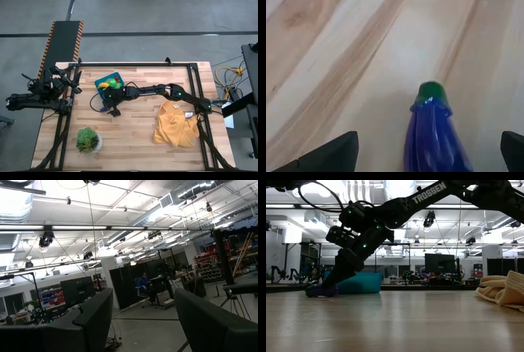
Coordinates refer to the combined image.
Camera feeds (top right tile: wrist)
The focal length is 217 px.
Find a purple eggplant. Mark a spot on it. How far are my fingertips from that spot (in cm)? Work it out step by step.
Where the fingertips would meet: pixel (436, 140), depth: about 10.9 cm
Purple eggplant: pixel (438, 154), depth: about 10.3 cm
Ahead = object depth - fingertip depth = 10.3 - 10.9 = -0.6 cm
Right of the fingertips: about 0.0 cm
Down from the fingertips: about 0.6 cm
Total distance = sqrt(ahead^2 + right^2 + down^2) = sqrt((-0.6)^2 + 0.0^2 + 0.6^2) = 0.8 cm
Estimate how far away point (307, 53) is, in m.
0.150
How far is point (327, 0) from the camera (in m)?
0.169
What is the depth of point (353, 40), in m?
0.158
